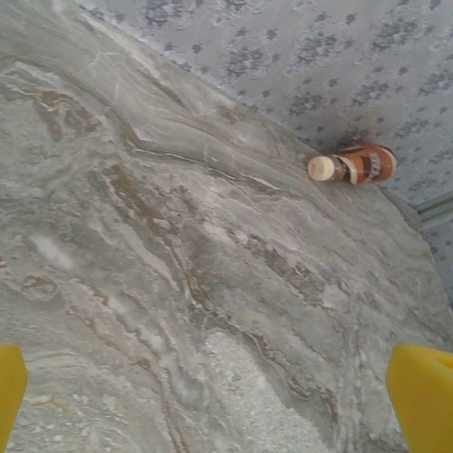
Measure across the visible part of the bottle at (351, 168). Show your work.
True span: about 5.1 cm
Edges: (349, 148), (354, 184)
Span in the image = sqrt((354 - 349)^2 + (184 - 148)^2) = 36 px
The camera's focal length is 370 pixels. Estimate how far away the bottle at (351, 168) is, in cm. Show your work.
Distance from the camera = focal length * true span / span in the image = 370 * 5.1 / 36 = 52.4 cm
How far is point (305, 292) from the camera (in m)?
0.399
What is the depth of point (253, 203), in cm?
40.6
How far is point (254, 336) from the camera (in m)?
0.328
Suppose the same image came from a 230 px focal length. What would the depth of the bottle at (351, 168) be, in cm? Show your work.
Distance from the camera = focal length * true span / span in the image = 230 * 5.1 / 36 = 32.6 cm
